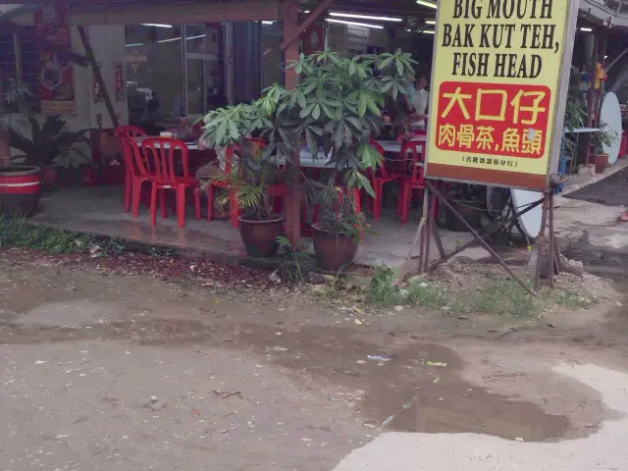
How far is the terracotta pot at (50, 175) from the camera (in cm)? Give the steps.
Endpoints: (49, 164), (49, 189)
True span ≈ 36.9 cm
Span in the image = 189 − 164 = 25 px
Focal length ≈ 700 px
Distance = focal length × true span ÷ span in the image = 700 × 36.9 ÷ 25 = 1033.2 cm
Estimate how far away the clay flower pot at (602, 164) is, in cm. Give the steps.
Endpoints: (601, 153), (601, 173)
True span ≈ 38.8 cm
Span in the image = 173 − 153 = 20 px
Distance = focal length × true span ÷ span in the image = 700 × 38.8 ÷ 20 = 1358.0 cm
